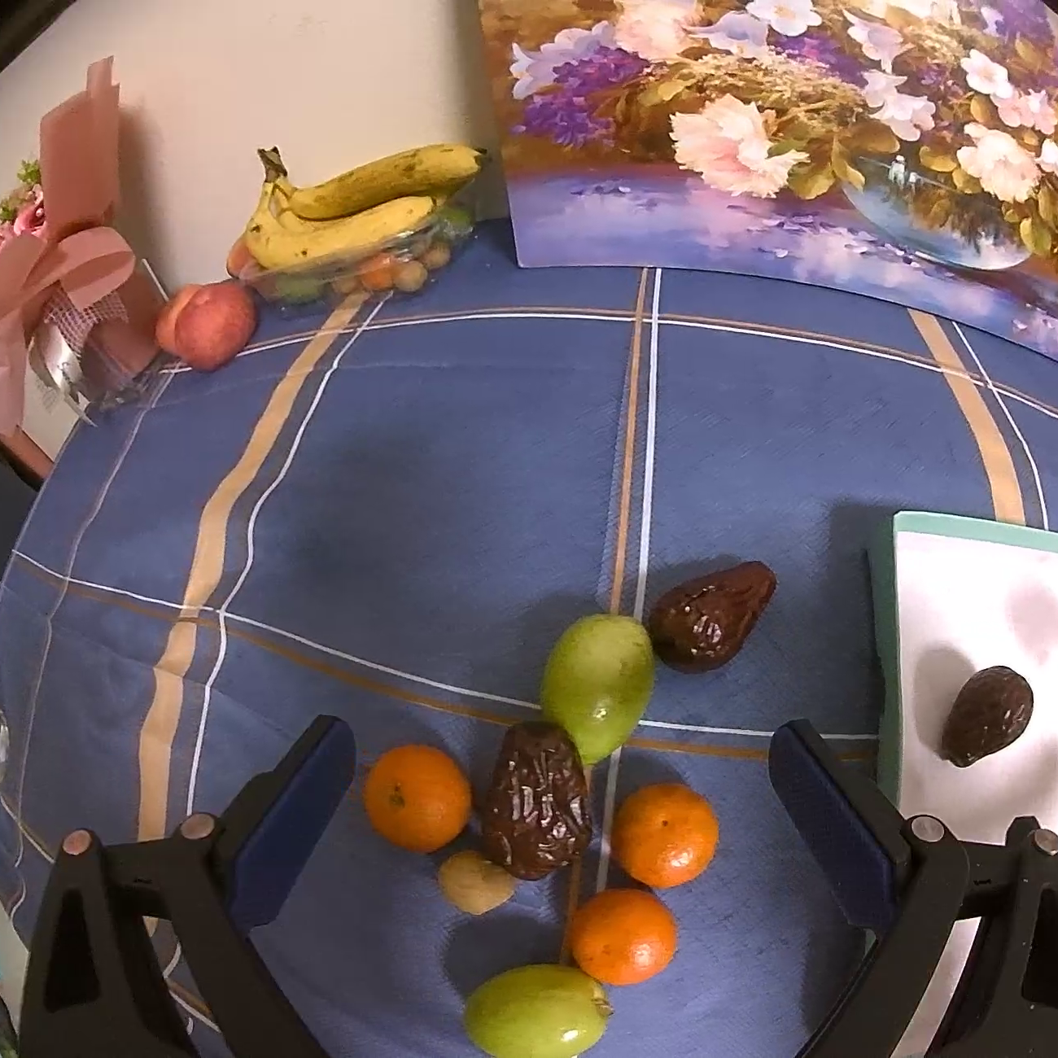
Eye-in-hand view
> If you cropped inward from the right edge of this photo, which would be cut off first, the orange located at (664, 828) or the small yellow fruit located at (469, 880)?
the orange
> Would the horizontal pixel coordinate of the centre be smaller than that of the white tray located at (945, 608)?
yes
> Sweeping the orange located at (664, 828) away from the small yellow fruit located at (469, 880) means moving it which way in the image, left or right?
right
